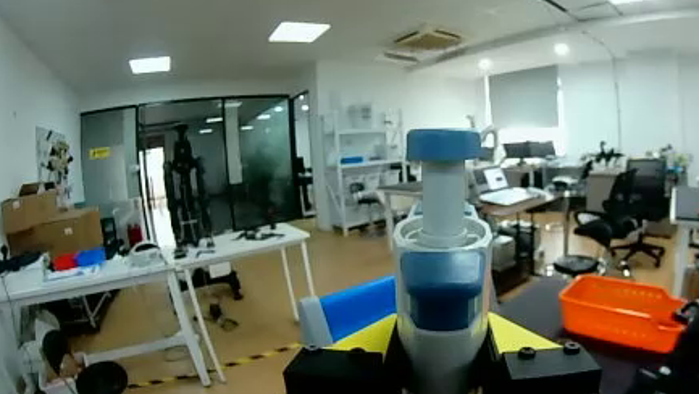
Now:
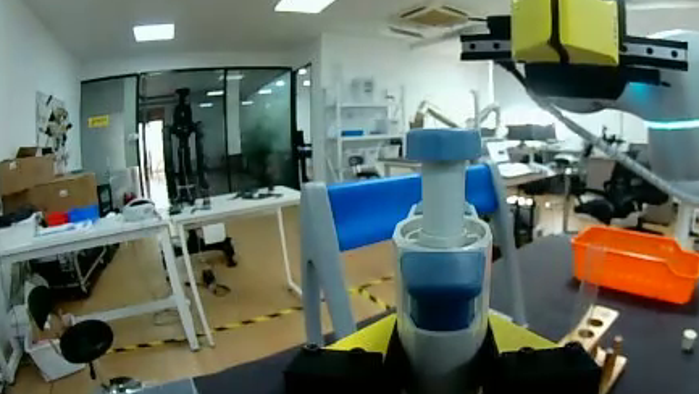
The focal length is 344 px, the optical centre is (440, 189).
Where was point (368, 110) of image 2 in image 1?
[367, 136]
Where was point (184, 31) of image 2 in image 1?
[181, 63]
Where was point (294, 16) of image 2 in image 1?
[288, 46]
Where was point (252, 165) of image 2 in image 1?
[254, 192]
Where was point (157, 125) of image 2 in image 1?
[157, 153]
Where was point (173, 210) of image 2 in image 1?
[178, 253]
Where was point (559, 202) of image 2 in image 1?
[559, 223]
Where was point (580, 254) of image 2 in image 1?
[568, 309]
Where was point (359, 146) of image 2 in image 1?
[359, 172]
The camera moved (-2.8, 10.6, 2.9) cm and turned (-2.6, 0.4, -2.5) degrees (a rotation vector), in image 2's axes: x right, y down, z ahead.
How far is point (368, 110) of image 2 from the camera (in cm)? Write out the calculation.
Same point in image 1: (367, 136)
Lens distortion: small
With the camera's turn undone = (367, 136) rotated by (2.6, -0.4, 2.5) degrees = (367, 117)
Parallax in y = 117 - 110 = 7 px, too small to triangulate
Estimated depth ≈ 509.9 cm
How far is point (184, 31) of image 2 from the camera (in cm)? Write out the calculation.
Same point in image 1: (181, 63)
Lens distortion: too large to triangulate
Estimated depth ≈ 328.0 cm
